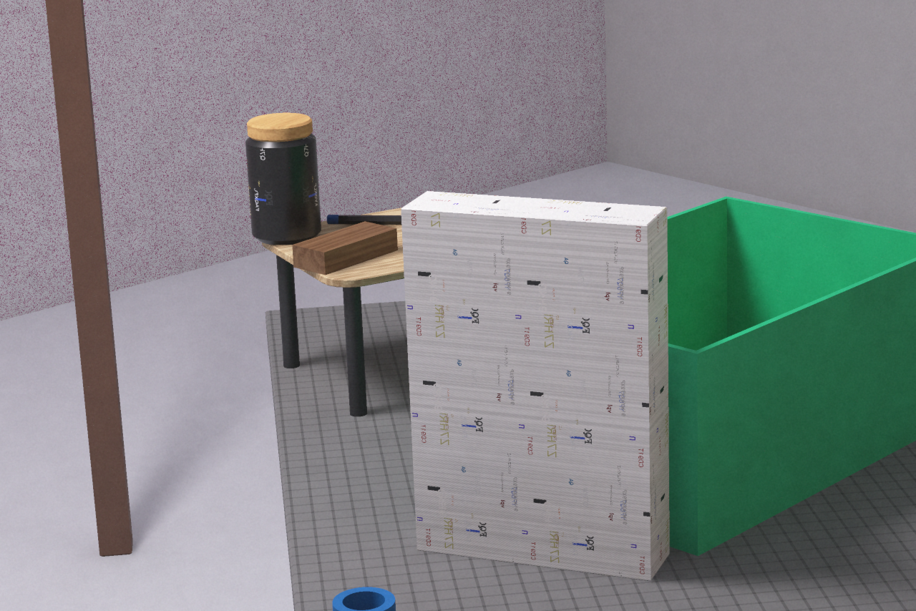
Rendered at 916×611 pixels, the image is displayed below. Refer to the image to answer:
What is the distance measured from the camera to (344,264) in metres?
1.980

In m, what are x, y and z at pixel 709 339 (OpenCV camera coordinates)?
(0.246, 0.033, 2.074)

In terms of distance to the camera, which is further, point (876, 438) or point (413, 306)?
point (876, 438)

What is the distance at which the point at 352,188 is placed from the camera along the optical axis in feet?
17.408

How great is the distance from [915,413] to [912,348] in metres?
0.064

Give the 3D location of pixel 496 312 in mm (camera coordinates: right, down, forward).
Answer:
(29, 5, 1617)

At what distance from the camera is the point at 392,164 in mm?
5375

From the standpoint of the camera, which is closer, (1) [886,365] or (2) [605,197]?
(1) [886,365]

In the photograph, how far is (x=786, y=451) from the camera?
1744 mm

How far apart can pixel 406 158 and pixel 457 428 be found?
3.772 metres

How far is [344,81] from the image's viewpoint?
17.119ft

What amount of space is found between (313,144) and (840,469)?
0.603 meters

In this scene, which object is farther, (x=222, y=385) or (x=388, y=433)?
(x=222, y=385)

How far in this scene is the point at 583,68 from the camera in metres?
5.747

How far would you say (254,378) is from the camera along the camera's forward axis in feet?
14.098

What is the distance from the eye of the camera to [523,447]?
164.4 cm

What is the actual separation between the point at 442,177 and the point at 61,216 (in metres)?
1.129

